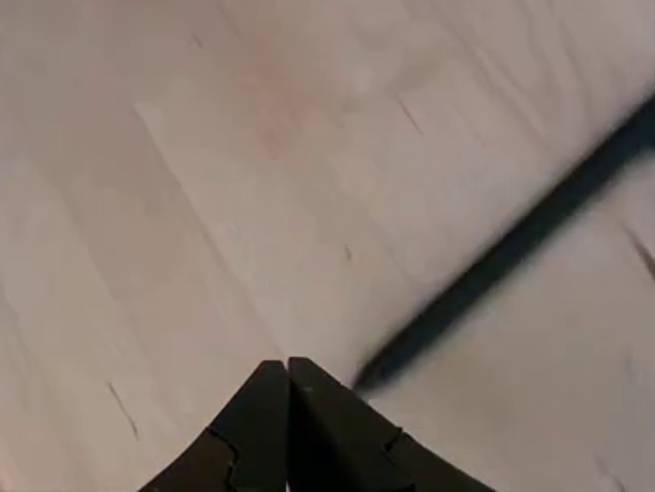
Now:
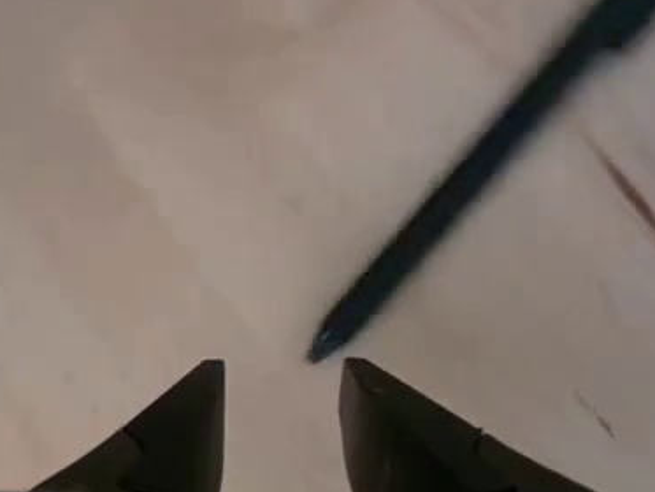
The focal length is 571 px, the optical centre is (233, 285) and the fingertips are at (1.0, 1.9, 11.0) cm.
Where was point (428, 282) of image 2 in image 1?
[464, 339]
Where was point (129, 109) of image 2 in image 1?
[194, 148]
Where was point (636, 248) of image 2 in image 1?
out of view
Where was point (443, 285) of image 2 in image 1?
[479, 343]
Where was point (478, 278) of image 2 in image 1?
[513, 340]
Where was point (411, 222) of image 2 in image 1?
[454, 282]
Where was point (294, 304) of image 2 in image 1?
[331, 344]
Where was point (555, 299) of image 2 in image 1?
[584, 367]
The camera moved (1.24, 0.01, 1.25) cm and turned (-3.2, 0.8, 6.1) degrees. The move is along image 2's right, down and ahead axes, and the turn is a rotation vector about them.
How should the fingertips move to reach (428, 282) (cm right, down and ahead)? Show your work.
In image 1: (464, 339)
Lens distortion: small
Corrected for the turn = (464, 339) rotated by (3.2, -0.8, -6.1) degrees = (457, 283)
Parallax in x = 457 - 428 = 29 px
Pixels from centre = 457 - 233 = 224 px
Depth = (focal length * move right - pixels from centre * move ahead) / parallax = (571 * 1.24 - 224 * 1.25) / 29 = (708.04 - 280) / 29 = 428.04 / 29 = 14.8 cm
Right of the camera = (x - centre x) * depth / focal length = (428 - 233) * 14.8 / 571 = 5.1 cm
Down from the camera = (y - centre y) * depth / focal length = (282 - 285) * 14.8 / 571 = -0.1 cm
Offset = (right, down, depth) - fingertips = (5.1, -0.1, 14.8) - (1.0, 1.9, 11.0) = (4.1, -2.0, 3.8) cm
If I closed now, would that point be between the fingertips? no
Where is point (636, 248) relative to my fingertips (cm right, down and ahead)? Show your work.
In image 1: out of view, so can't triangulate
Estimated depth ~ 12.6 cm
Right of the camera = (x - centre x) * depth / focal length = (636 - 233) * 12.6 / 571 = 8.9 cm
Down from the camera = (y - centre y) * depth / focal length = (248 - 285) * 12.6 / 571 = -0.8 cm
Offset = (right, down, depth) - fingertips = (8.9, -0.8, 12.6) - (1.0, 1.9, 11.0) = (7.9, -2.7, 1.6) cm
If I closed now, would that point be between the fingertips? no
